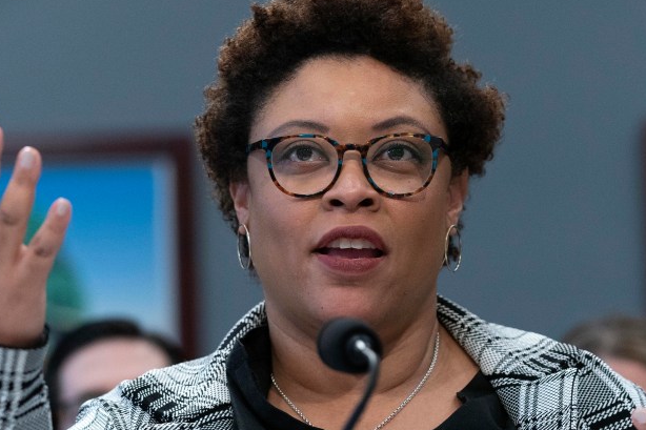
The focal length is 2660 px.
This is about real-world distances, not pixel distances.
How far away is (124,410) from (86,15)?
11.2ft

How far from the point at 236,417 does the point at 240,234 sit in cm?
39

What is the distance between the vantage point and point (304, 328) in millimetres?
3628

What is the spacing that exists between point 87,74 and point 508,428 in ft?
11.5

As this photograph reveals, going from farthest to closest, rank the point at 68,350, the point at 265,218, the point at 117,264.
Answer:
the point at 117,264 > the point at 68,350 > the point at 265,218

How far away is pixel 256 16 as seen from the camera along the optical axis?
3.81 metres

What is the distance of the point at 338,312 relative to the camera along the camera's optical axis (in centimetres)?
346

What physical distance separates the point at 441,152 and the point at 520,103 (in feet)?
10.7

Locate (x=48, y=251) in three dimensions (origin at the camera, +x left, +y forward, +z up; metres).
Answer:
(0.26, 2.56, -0.04)

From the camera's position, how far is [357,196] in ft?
11.2

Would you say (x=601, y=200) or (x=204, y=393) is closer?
(x=204, y=393)

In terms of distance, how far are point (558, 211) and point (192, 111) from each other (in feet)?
3.22

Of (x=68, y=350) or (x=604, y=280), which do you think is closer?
(x=68, y=350)

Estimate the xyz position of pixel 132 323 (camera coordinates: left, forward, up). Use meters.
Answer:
(0.41, 5.73, -0.23)

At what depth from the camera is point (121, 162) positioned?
674cm

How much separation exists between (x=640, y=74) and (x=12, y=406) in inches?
176

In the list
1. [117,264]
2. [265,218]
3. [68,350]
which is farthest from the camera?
[117,264]

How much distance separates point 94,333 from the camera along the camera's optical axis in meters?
5.66

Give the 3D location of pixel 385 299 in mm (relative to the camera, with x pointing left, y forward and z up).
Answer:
(-82, 3504, -111)

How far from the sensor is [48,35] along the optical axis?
22.4 feet

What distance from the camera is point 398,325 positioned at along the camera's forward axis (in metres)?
3.63

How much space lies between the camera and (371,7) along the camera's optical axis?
3.71m
